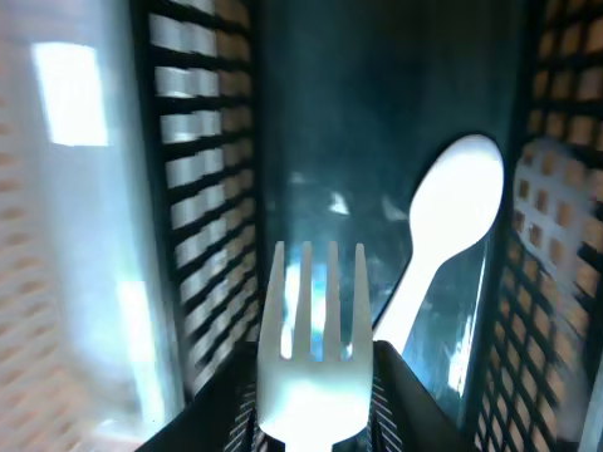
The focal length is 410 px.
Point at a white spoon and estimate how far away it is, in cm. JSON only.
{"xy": [459, 193], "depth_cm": 16.7}
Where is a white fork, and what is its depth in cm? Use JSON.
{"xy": [313, 394], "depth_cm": 8.9}
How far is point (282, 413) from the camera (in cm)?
9.0
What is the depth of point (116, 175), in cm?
20.0
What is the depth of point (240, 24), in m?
0.148
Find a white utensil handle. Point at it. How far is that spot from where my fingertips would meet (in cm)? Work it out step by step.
Where the fingertips would meet: pixel (310, 374), depth ≈ 9.5 cm
White utensil handle: pixel (395, 325), depth ≈ 19.3 cm
Forward = object depth − fingertip depth = 19.3 − 9.5 = 9.8 cm
Right of the fingertips ≈ 4.0 cm
Down from the fingertips ≈ 1.3 cm
Straight-line distance = √(forward² + right² + down²) = √(9.8² + 4.0² + 1.3²) = 10.7 cm
